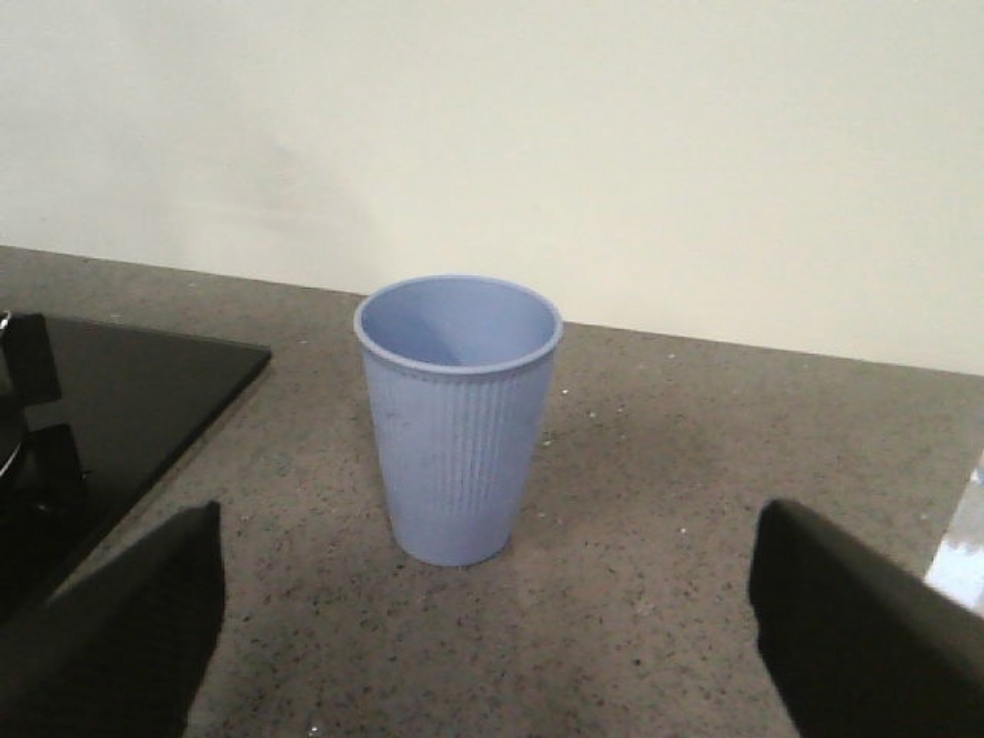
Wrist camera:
[request] Robot, how far are your fingertips from the light blue ribbed cup at pixel <458, 346> in metres?
[reply] 0.227
